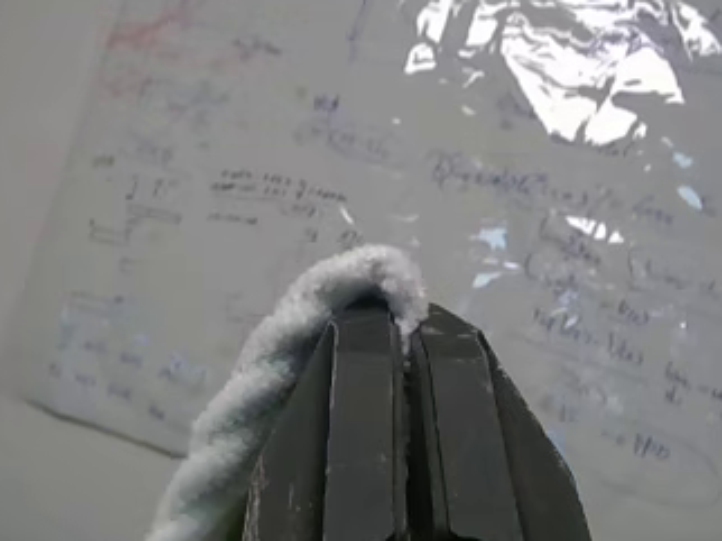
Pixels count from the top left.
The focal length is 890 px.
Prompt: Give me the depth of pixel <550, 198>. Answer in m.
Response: 1.27 m

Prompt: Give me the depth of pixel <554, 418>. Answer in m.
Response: 1.21 m

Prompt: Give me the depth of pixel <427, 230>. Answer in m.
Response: 1.30 m

